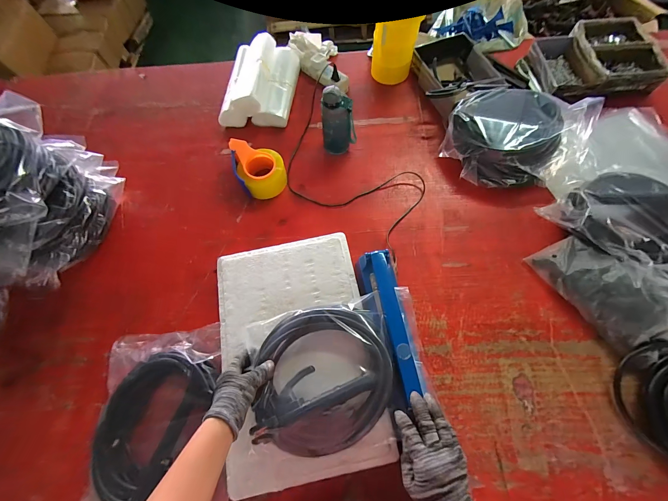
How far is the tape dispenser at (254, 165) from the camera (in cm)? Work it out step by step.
Opposite edges: (231, 138), (280, 193)
Real span ≈ 19.3 cm
Apparent span = √((280 − 231)² + (193 − 138)²) = 74 px
Focal length ≈ 280 px
Distance = focal length × real span ÷ apparent span = 280 × 19.3 ÷ 74 = 73.0 cm
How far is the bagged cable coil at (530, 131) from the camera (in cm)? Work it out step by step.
Opposite edges: (447, 123), (583, 138)
Real span ≈ 34.5 cm
Apparent span = √((583 − 447)² + (138 − 123)²) = 137 px
Distance = focal length × real span ÷ apparent span = 280 × 34.5 ÷ 137 = 70.5 cm
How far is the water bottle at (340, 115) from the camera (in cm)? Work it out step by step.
Opposite edges: (333, 84), (339, 154)
Real span ≈ 17.5 cm
Apparent span = √((339 − 333)² + (154 − 84)²) = 70 px
Distance = focal length × real span ÷ apparent span = 280 × 17.5 ÷ 70 = 70.0 cm
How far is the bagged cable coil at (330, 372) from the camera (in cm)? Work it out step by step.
Opposite edges: (321, 307), (321, 456)
Real span ≈ 24.8 cm
Apparent span = 456 − 307 = 149 px
Distance = focal length × real span ÷ apparent span = 280 × 24.8 ÷ 149 = 46.6 cm
